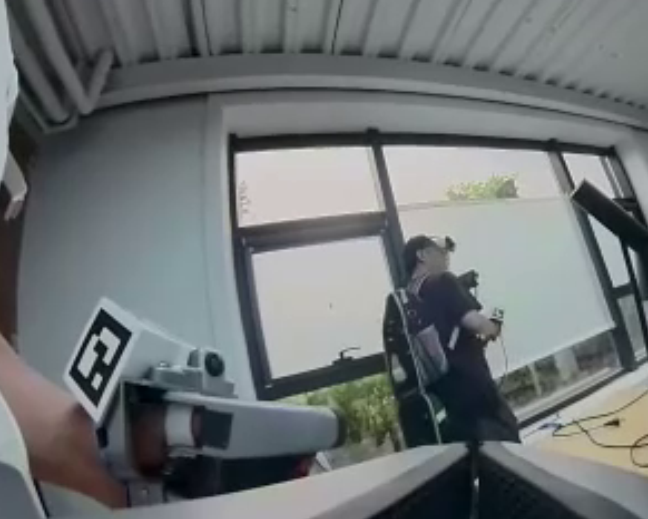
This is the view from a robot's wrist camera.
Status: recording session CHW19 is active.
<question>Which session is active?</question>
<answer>The active session is CHW19.</answer>
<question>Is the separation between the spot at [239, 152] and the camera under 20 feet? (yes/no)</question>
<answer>yes</answer>
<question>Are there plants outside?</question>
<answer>Yes, green plants can be seen outside.</answer>
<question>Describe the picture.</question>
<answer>A person in dark clothes with a backpack stands by large windows in a room, with an arm wearing a device with a black-and-white marker in the foreground.</answer>
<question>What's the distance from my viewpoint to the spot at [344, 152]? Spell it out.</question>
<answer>eight feet</answer>
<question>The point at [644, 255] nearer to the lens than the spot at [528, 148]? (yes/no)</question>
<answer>yes</answer>
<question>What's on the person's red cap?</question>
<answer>The person's cap is dark, not red, and a small device seems to be attached at its front.</answer>
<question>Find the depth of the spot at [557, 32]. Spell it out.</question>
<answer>six feet</answer>
